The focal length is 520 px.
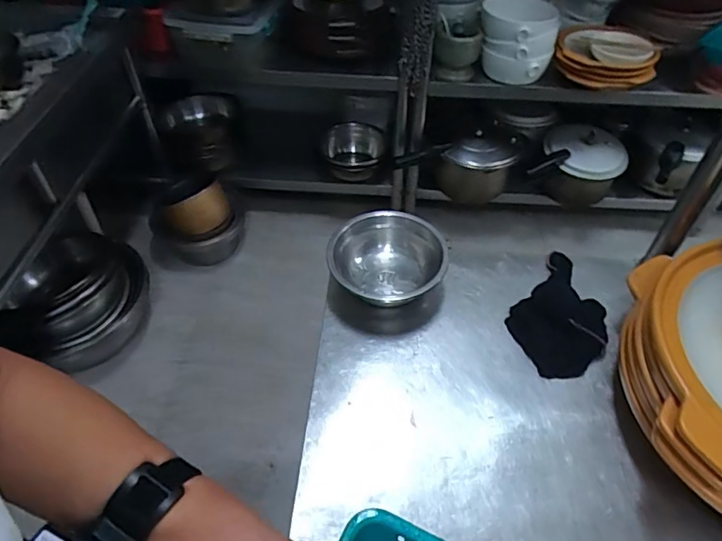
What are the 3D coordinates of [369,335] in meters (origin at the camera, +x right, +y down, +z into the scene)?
(0.013, 0.091, 0.745)

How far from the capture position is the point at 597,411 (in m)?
0.66

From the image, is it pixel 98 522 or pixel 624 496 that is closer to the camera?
pixel 98 522

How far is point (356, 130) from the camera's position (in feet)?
6.53

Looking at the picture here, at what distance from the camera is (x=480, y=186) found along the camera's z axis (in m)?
1.83

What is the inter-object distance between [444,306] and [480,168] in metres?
1.09

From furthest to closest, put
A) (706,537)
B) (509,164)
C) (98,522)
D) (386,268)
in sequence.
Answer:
(509,164), (386,268), (706,537), (98,522)

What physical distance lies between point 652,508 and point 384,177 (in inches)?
56.76

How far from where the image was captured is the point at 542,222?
1995 mm

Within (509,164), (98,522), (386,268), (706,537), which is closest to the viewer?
(98,522)

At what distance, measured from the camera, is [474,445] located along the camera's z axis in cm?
64.4

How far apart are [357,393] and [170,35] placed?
1319 millimetres

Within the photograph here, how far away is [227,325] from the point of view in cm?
173.4

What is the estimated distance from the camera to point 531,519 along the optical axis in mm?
591

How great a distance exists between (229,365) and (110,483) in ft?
4.26

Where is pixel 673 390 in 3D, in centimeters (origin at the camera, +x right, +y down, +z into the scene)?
(32.8, 12.6, 53.1)

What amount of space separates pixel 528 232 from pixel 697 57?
0.81 m

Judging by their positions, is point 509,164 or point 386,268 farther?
point 509,164

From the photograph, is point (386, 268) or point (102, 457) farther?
point (386, 268)

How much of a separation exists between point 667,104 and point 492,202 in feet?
2.22

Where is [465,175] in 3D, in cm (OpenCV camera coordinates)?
(37.0, -33.4, 179.4)

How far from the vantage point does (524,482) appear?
615 mm

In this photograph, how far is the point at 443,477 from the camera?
0.62 m
